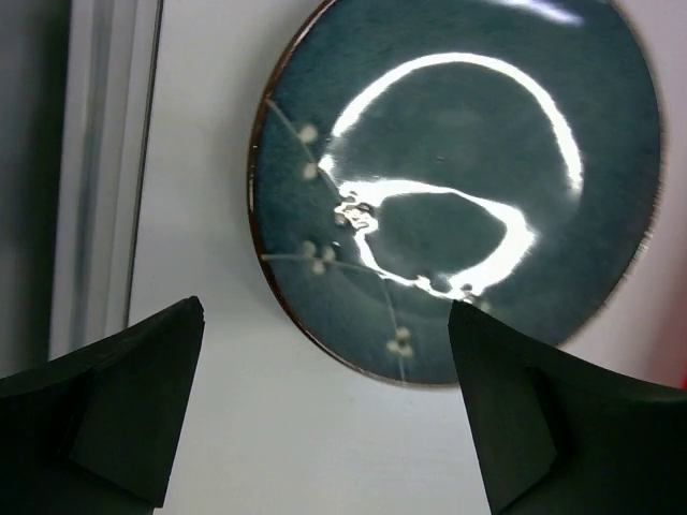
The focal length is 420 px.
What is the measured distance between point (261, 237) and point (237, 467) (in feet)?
0.483

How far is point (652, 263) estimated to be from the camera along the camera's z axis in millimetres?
261

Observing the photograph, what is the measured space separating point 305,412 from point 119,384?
16.9 centimetres

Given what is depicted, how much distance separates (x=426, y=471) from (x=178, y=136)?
0.816 feet

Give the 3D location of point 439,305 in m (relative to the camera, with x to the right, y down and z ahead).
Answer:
(0.051, 0.026, 0.233)

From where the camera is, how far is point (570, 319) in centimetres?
23.6

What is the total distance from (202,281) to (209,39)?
0.380ft

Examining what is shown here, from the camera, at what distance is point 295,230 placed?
0.201 m

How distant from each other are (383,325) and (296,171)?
0.303 feet

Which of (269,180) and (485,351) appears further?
(269,180)

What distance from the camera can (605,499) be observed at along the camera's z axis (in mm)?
67

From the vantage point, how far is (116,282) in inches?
8.56

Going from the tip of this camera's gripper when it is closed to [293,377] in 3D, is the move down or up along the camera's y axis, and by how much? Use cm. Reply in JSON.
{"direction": "down", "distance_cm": 4.9}

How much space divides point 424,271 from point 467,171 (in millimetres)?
57

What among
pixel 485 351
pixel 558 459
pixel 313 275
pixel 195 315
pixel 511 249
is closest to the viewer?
pixel 558 459

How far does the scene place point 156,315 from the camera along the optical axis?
0.411 feet

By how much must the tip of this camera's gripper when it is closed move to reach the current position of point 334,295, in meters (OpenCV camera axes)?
(0.000, 0.001, 0.065)

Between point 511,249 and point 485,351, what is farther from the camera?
point 511,249

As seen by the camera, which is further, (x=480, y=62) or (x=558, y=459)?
(x=480, y=62)

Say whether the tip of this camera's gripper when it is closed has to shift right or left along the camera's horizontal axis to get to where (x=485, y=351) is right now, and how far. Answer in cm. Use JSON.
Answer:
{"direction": "right", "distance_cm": 4.3}

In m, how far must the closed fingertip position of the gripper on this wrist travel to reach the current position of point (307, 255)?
0.062

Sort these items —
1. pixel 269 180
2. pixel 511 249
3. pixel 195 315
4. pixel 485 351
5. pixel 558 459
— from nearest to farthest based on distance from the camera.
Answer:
pixel 558 459, pixel 485 351, pixel 195 315, pixel 269 180, pixel 511 249

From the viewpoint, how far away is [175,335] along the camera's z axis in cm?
12.3

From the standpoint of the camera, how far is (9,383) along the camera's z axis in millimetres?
76

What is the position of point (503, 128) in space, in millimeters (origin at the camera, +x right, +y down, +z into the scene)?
(80, -66, 214)

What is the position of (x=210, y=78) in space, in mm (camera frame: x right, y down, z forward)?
(-63, -83, 194)

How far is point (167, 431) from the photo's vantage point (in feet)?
0.386
